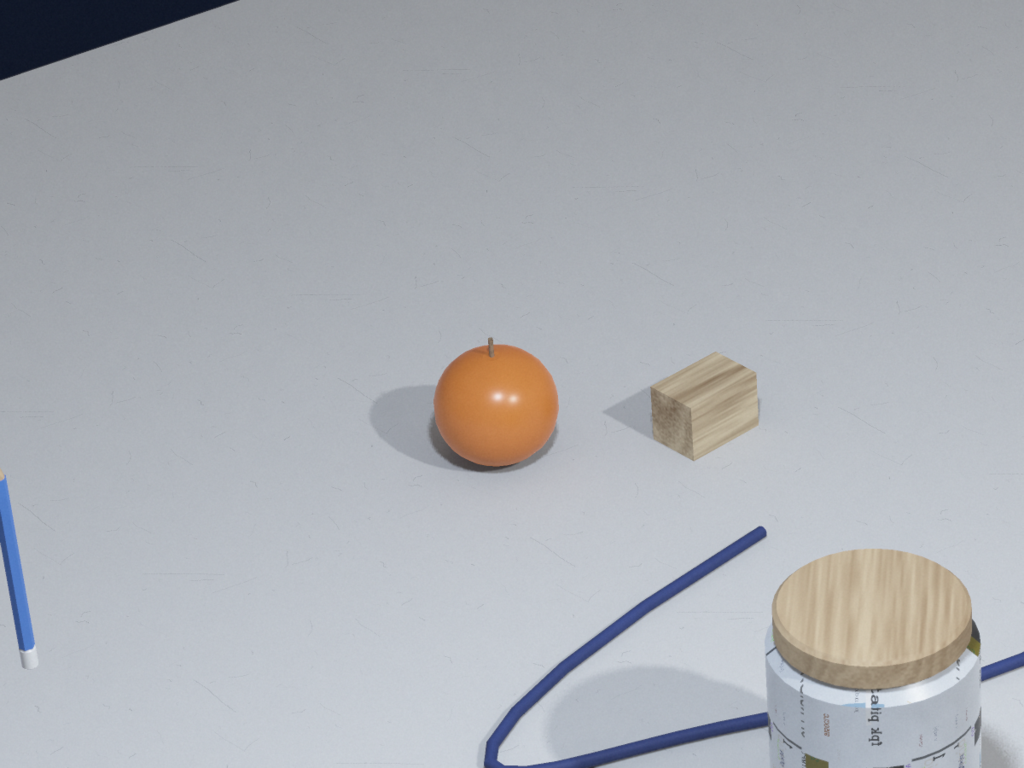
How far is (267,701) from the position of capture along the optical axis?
168.3cm

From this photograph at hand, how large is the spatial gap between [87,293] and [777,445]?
41.1 centimetres

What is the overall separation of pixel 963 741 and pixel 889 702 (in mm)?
49

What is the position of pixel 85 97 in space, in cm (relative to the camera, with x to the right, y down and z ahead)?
(-25.5, -17.1, 220.5)

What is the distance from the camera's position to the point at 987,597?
1711 mm

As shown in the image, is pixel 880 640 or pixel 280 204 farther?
pixel 280 204

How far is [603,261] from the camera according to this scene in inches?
78.64

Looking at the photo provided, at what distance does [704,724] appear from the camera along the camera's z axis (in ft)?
5.368

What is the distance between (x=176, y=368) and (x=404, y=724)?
0.343 m

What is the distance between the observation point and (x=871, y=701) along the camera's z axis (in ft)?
4.860

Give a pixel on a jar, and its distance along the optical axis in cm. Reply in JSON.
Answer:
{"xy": [873, 666], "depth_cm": 147.4}

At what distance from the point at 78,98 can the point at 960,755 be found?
884 mm

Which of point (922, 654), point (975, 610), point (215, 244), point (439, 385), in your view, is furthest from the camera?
point (215, 244)

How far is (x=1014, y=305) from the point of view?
1.929 m

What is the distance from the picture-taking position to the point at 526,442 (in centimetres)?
180.9

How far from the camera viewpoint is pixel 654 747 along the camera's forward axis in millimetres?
1629

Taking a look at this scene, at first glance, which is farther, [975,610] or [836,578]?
[975,610]

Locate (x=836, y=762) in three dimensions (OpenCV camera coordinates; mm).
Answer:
(132, 154, 1500)
